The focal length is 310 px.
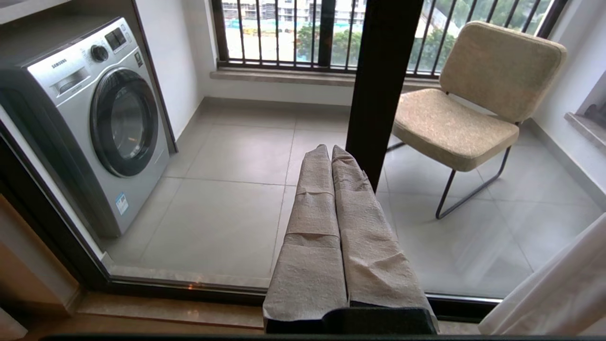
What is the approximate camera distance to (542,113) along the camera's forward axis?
1.919 meters

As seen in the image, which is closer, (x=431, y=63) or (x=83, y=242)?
(x=83, y=242)

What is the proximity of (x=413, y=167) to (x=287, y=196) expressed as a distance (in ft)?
2.299

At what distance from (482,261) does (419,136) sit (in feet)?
1.948

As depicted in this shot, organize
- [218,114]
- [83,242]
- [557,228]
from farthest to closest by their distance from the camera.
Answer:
[218,114] > [557,228] > [83,242]

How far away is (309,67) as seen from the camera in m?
2.027

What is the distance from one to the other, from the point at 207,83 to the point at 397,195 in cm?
139.9

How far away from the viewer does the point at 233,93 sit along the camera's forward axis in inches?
81.48

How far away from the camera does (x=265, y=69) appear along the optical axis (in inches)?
79.37

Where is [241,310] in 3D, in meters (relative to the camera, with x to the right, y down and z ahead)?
(-0.241, 0.477, 1.158)

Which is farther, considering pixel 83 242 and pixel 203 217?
pixel 203 217

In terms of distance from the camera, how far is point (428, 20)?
1.743m

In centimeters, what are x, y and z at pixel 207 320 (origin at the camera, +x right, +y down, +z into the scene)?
(-35.8, 50.1, 112.7)

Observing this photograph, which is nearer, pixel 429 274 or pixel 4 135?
pixel 4 135

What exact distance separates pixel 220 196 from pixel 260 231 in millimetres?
301

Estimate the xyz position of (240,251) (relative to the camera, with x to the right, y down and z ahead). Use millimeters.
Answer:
(-290, 308, 1367)

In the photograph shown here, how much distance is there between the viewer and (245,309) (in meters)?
1.165

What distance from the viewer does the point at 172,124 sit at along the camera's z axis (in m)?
1.723

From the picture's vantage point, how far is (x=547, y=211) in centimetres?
151.5

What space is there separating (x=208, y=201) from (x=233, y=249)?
0.310 m

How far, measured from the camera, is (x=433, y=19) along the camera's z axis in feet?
5.721

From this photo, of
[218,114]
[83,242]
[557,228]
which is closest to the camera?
[83,242]

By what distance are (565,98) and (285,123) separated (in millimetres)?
1615
